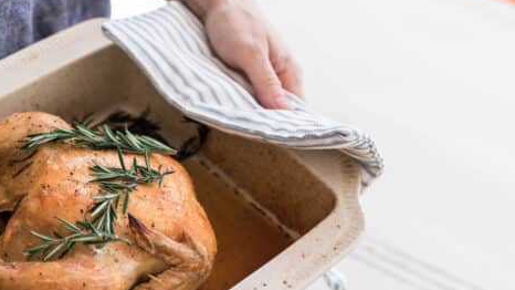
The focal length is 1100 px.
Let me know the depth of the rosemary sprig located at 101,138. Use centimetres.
74.3cm

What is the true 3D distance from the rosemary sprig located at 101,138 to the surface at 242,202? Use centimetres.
12.5cm

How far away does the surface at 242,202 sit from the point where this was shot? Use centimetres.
80.4cm

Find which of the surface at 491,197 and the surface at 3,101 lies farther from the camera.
the surface at 491,197

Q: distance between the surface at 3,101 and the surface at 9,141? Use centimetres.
5.2cm

